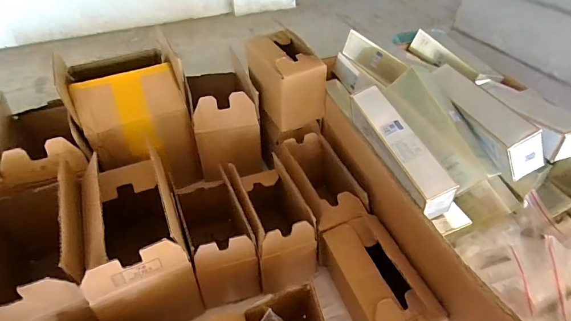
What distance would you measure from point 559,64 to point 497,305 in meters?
0.632

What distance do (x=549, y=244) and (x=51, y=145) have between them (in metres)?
0.744

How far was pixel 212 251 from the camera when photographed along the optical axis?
0.495m

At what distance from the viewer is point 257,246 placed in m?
0.514

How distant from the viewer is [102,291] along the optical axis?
0.428 meters

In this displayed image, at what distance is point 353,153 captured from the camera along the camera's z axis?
0.600 metres

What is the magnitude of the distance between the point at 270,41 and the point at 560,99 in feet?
2.059

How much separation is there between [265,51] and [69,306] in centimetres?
49.0

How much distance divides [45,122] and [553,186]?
961mm

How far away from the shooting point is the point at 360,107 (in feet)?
1.742

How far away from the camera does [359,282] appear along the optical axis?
1.611 ft

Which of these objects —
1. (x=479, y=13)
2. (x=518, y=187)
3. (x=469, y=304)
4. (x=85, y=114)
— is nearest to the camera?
(x=469, y=304)

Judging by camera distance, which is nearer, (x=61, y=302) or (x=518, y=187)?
(x=61, y=302)

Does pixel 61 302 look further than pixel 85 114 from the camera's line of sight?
No

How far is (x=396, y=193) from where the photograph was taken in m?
0.499

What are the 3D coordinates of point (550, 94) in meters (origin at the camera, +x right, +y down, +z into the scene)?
(0.568, -0.141, 0.756)

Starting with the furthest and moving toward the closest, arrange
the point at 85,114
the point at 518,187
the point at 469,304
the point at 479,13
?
the point at 479,13
the point at 85,114
the point at 518,187
the point at 469,304

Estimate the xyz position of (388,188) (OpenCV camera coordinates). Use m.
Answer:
(0.151, 0.041, 0.517)

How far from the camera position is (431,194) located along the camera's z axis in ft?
1.440

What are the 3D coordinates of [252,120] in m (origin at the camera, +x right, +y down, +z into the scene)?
(-0.065, -0.078, 0.693)

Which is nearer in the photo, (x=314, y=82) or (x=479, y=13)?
(x=314, y=82)

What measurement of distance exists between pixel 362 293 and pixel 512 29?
73.4 cm

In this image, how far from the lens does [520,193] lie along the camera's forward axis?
51.4 centimetres
